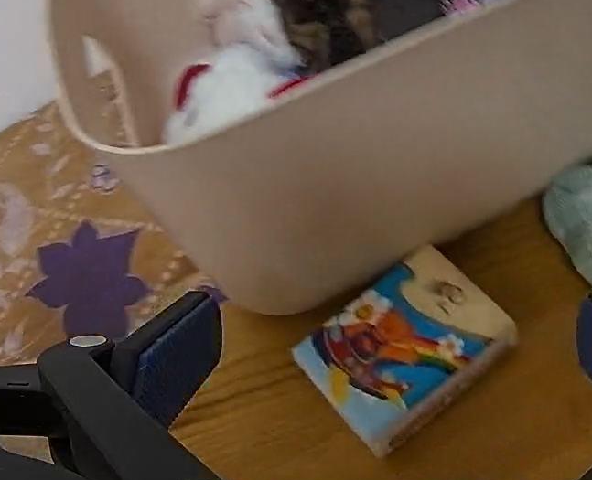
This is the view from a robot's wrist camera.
Ranking the spot at x=544, y=43 and the spot at x=511, y=222 by depth, the farther comes out as the spot at x=511, y=222.
Ranking the spot at x=155, y=300 and the spot at x=385, y=472 by depth, the farther comes out as the spot at x=155, y=300.
Ranking the spot at x=315, y=211 and the spot at x=289, y=415 by depth, the farther comes out as the spot at x=289, y=415.
The camera is separated from the spot at x=36, y=183 by 382 mm.
